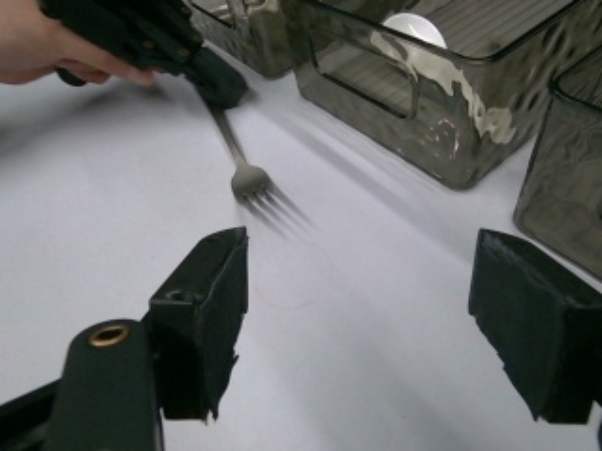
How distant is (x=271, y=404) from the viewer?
16.7cm

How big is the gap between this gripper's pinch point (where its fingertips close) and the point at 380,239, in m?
0.10

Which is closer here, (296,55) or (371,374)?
(371,374)

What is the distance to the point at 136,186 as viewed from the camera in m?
0.27

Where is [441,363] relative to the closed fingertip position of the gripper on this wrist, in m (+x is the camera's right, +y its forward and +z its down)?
(0.043, 0.050, 0.047)

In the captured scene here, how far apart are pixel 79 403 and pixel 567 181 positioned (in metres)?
0.17

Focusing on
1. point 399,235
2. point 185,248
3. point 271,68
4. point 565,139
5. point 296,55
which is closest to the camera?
point 565,139

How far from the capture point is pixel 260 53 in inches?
11.90

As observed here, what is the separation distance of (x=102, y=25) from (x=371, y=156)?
18.2cm

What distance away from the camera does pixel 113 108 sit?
1.094 feet

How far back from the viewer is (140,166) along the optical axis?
28.0 cm

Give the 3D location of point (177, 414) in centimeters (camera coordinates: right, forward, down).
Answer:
(-2.1, 7.2, 3.3)

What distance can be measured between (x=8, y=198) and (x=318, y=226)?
0.731 feet

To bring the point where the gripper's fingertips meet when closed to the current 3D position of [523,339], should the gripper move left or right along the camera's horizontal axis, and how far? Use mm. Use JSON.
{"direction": "right", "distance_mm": 29}

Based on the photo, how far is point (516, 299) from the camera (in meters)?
0.08

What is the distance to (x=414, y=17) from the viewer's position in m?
0.28

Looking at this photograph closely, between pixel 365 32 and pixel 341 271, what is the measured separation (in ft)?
0.38

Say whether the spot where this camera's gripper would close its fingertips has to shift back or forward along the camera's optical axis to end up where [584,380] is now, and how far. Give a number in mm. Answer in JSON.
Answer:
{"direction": "back", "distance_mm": 45}

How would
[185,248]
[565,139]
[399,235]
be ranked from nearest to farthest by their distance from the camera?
[565,139] → [399,235] → [185,248]

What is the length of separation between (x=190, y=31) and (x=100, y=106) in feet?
0.36

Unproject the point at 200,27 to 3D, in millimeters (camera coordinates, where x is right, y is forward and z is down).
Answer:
(-90, 369, -178)

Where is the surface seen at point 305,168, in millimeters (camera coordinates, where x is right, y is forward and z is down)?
(3, 247, -35)

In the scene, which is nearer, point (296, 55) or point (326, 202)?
point (326, 202)

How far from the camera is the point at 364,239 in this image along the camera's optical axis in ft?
0.68

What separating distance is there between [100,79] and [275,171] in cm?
16.5

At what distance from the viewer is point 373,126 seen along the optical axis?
239mm

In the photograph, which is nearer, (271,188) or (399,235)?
(399,235)
